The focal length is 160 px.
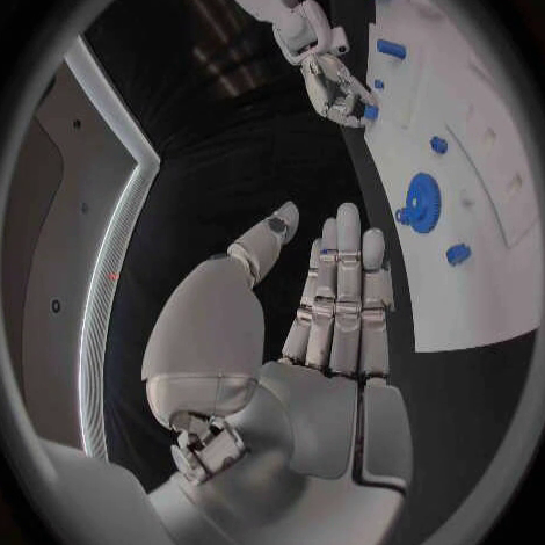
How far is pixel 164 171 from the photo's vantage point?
1234 millimetres

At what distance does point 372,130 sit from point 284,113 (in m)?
1.15

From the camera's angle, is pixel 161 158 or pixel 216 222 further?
pixel 161 158

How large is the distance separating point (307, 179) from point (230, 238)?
0.49 metres

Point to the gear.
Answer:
(422,202)

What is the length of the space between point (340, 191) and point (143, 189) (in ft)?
5.50

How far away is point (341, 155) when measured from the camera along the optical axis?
2.570 ft

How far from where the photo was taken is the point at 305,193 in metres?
0.77

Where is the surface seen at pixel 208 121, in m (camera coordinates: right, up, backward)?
(-0.571, 1.067, -1.087)

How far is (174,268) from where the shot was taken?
0.82 m

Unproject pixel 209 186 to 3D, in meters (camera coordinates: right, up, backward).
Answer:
(-0.425, 0.465, -0.959)

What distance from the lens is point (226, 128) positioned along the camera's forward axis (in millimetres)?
1131

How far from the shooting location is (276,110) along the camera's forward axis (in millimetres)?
1052

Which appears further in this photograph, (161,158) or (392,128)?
(161,158)

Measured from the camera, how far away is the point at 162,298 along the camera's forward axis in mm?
776

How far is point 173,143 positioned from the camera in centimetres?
119.1

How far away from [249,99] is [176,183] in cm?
81.7

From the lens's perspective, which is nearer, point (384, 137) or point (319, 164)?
point (384, 137)
